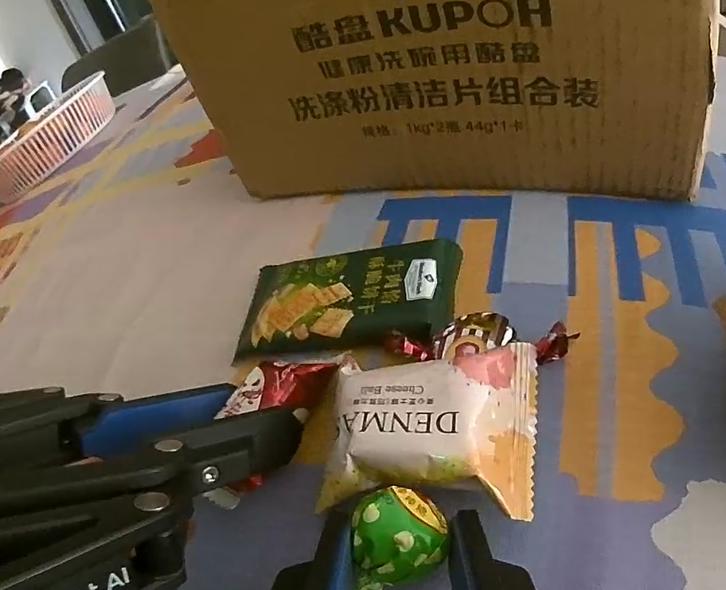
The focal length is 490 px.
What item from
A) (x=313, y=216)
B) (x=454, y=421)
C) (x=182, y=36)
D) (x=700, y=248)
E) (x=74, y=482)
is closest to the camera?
(x=74, y=482)

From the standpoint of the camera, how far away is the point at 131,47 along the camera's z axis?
2.650 ft

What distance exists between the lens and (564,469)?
12.4cm

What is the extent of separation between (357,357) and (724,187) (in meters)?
0.191

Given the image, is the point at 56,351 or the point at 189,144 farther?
the point at 189,144

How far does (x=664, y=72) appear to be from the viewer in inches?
5.65

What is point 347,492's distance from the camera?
0.394ft

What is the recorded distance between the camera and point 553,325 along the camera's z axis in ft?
0.527

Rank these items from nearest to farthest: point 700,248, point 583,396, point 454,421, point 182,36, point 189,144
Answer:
point 454,421 < point 583,396 < point 700,248 < point 182,36 < point 189,144

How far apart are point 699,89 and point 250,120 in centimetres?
19.8

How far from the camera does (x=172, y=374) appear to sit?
20.1 centimetres

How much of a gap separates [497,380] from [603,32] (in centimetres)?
13.0

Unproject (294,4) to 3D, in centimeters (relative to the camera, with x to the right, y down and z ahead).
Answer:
(-2.9, -12.0, 17.5)

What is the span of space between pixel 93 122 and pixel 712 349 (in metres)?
0.745

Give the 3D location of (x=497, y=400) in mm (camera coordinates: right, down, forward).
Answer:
(35, 27, 123)

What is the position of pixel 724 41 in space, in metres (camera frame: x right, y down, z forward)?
(0.325, -0.266, 0.328)

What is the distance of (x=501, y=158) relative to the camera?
0.206 meters

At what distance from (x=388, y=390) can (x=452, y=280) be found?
0.070m

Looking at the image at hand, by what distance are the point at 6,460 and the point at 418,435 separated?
119 mm

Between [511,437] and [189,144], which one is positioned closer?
[511,437]

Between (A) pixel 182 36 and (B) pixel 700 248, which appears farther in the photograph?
(A) pixel 182 36

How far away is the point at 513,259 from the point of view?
188 millimetres

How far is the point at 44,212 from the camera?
45.8cm
